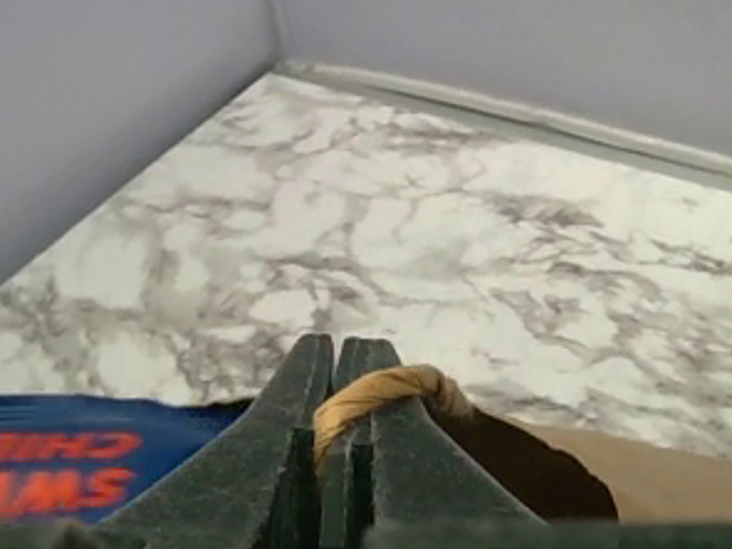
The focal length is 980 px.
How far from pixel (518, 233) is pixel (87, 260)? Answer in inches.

14.7 in

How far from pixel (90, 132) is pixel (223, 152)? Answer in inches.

4.9 in

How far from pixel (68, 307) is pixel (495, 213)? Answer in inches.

14.1 in

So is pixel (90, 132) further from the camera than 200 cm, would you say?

No

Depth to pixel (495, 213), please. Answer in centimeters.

76.1 cm

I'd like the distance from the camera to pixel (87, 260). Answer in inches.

33.3 in

